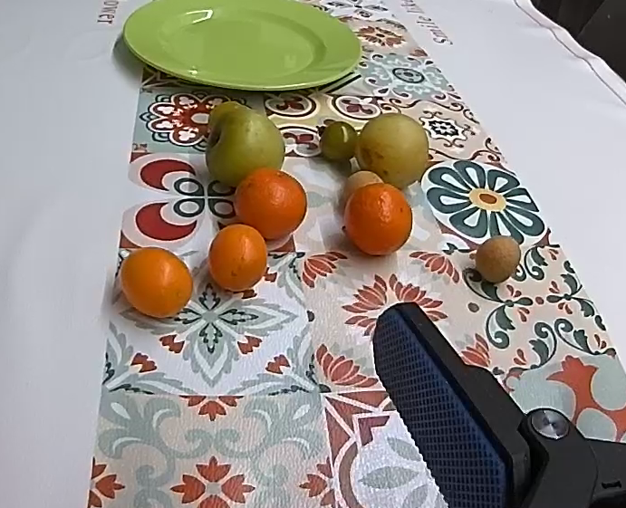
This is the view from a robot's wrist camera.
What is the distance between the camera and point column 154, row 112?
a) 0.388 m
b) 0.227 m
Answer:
a
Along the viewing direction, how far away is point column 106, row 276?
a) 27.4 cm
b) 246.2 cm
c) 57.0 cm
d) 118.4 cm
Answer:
a
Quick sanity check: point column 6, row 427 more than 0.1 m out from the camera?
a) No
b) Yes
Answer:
b
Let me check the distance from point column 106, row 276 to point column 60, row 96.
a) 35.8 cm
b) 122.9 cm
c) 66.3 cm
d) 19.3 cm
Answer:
d
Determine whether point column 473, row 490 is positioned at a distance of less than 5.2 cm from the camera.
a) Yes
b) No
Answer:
b
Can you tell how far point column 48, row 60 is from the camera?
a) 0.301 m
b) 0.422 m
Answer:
b
